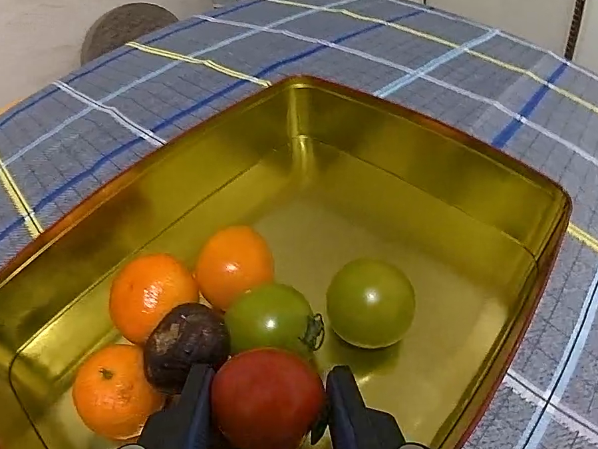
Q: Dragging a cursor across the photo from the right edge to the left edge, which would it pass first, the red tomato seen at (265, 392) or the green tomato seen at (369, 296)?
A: the green tomato
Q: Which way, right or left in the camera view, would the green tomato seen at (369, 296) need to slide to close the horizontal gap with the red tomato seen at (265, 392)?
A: left
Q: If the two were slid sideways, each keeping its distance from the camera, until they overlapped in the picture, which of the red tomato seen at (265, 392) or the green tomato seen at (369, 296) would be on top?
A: the red tomato
